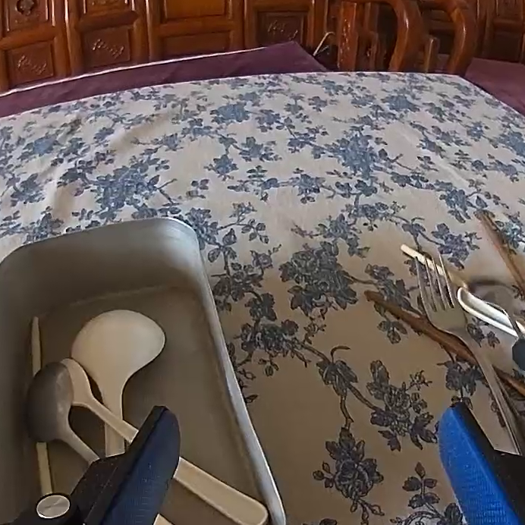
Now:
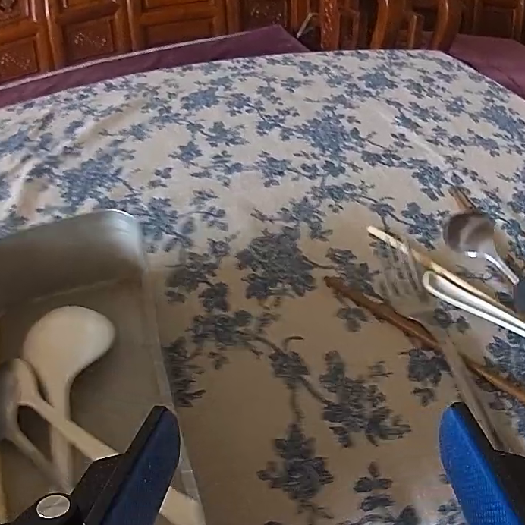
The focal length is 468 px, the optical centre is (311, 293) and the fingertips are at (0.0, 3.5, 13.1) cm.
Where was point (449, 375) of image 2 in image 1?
[483, 385]
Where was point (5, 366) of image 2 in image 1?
[54, 367]
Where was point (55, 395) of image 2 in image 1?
[110, 397]
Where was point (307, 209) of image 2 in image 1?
[344, 226]
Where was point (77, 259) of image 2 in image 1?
[123, 264]
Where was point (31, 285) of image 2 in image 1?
[75, 288]
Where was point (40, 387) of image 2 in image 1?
[94, 388]
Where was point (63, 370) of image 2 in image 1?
[117, 373]
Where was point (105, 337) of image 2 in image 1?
[157, 342]
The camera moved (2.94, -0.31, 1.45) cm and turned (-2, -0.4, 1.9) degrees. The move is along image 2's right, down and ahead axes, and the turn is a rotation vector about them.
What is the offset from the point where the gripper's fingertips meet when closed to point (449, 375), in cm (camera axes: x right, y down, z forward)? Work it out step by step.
Same point in image 1: (483, 385)
Lens distortion: too large to triangulate
Depth by eye: about 24.5 cm
Right of the camera: about 7.5 cm
Down from the camera: about 4.5 cm
Offset = (right, down, depth) - fingertips = (7.5, 4.5, 24.5) - (0.0, 3.5, 13.1) = (7.5, 1.0, 11.4) cm
Between the fingers? no
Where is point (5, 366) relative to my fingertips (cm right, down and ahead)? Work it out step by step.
Same point in image 1: (54, 367)
Lens distortion: too large to triangulate
Depth by eye: about 20.8 cm
Right of the camera: about -16.3 cm
Down from the camera: about 3.9 cm
Offset = (right, down, depth) - fingertips = (-16.3, 3.9, 20.8) - (0.0, 3.5, 13.1) = (-16.3, 0.4, 7.7) cm
Between the fingers? no
